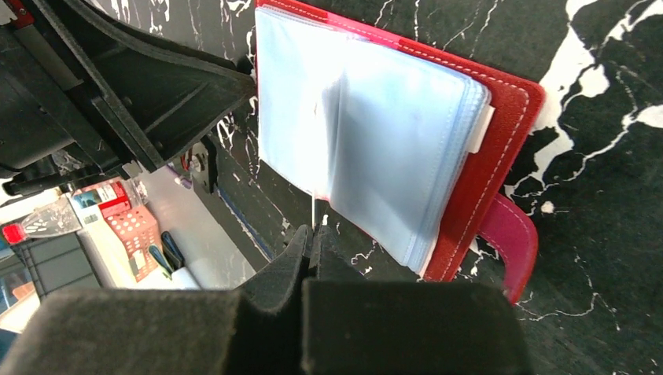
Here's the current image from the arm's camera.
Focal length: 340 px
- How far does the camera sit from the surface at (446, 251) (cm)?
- 15.3 cm
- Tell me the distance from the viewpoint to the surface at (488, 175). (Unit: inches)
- 5.0 in
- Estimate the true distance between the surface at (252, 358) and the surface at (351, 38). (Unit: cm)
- 13.6 cm
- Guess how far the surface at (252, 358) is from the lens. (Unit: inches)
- 1.7 in
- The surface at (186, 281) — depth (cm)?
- 66.7 cm
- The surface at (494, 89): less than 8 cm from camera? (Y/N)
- N
